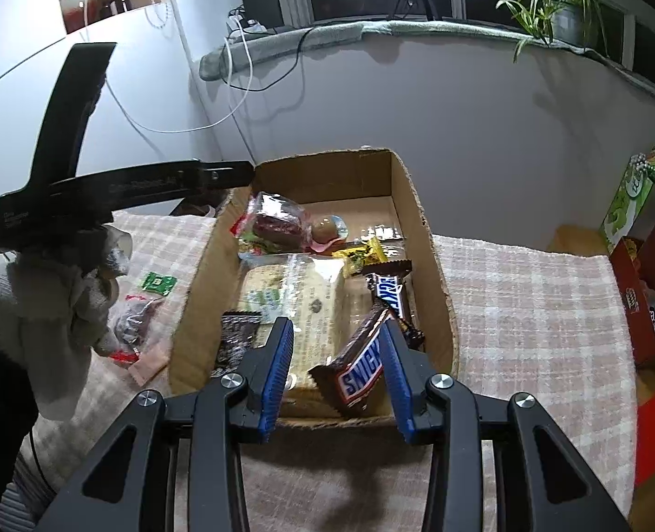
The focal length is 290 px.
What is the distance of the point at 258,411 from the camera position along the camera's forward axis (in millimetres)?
71

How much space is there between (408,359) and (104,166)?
2.051ft

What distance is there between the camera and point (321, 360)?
170mm

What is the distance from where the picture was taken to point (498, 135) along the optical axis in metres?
0.471

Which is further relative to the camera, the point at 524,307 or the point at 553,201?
the point at 553,201

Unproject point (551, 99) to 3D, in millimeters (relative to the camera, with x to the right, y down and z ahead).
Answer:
(442, -324, 359)

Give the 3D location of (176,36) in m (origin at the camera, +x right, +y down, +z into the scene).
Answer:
(-0.381, -0.562, 0.463)

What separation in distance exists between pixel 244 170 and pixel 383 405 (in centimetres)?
18.1

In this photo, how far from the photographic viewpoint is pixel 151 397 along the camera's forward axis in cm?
6.6

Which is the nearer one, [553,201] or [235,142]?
[553,201]

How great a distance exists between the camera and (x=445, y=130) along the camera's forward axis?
0.512 meters

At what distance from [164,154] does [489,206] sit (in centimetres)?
79.9

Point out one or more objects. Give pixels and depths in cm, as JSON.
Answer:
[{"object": "green packet", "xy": [159, 282], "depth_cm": 28.4}, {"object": "large cracker pack", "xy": [298, 295], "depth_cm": 19.9}, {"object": "dark packet", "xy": [233, 337], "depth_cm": 16.7}, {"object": "open cardboard box", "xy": [429, 258], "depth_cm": 18.6}, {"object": "yellow candy", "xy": [362, 253], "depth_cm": 25.3}, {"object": "red snack bag", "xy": [134, 321], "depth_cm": 23.5}]

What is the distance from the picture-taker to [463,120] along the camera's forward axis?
48.0 cm

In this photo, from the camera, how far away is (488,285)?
0.223 m

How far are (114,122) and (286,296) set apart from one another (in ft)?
1.836

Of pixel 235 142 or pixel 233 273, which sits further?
pixel 235 142

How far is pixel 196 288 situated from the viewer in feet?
0.647
